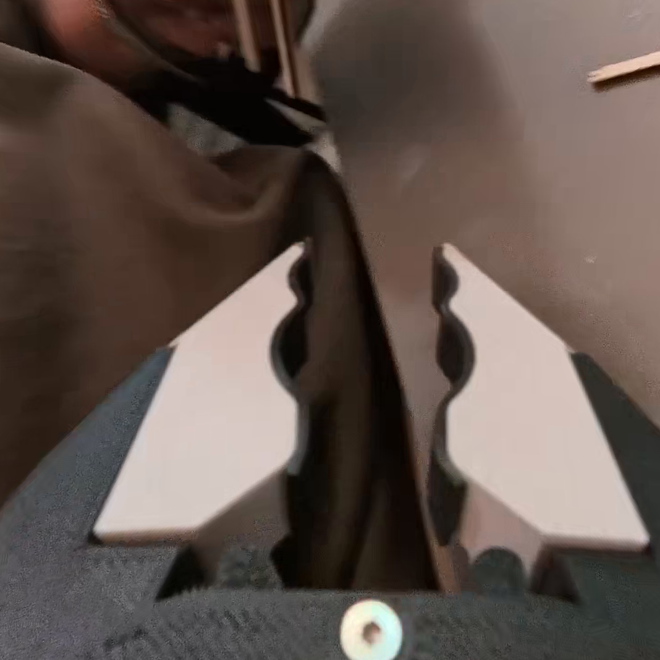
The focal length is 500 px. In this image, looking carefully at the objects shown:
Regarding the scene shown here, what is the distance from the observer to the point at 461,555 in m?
0.165

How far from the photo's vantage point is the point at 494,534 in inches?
2.68

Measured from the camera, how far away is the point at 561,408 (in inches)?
3.11

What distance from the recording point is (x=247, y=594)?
5.7cm

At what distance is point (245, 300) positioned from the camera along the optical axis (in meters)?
0.108

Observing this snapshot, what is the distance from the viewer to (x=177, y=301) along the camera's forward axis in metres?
0.222

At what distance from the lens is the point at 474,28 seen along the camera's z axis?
182 mm

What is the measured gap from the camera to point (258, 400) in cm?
8.5

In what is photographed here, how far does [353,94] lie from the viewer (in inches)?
9.59

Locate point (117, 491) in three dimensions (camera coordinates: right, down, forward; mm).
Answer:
(-28, 21, 73)

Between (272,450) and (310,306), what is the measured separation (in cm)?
3.7

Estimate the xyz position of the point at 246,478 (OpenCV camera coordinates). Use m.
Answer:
(-0.011, 0.020, 0.073)

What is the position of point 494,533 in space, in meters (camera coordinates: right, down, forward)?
(0.023, 0.027, 0.068)
